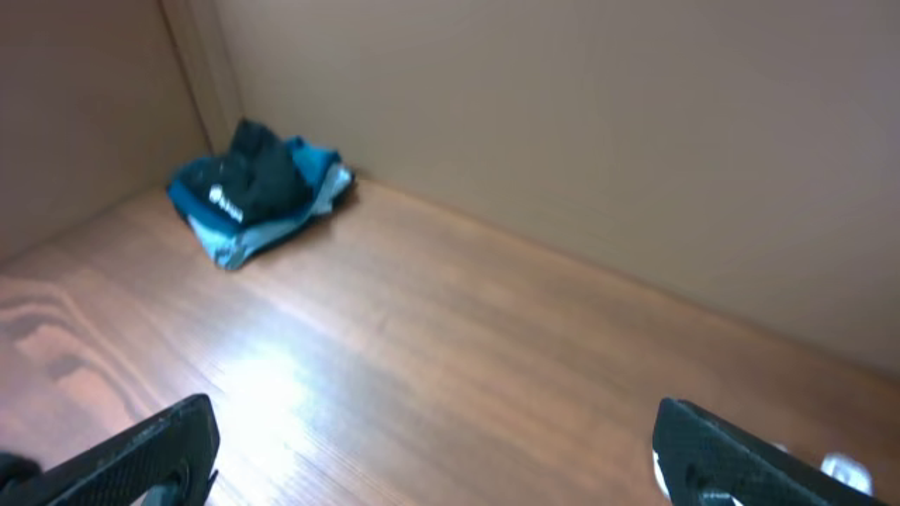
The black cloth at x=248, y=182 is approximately 17.3 cm in width.
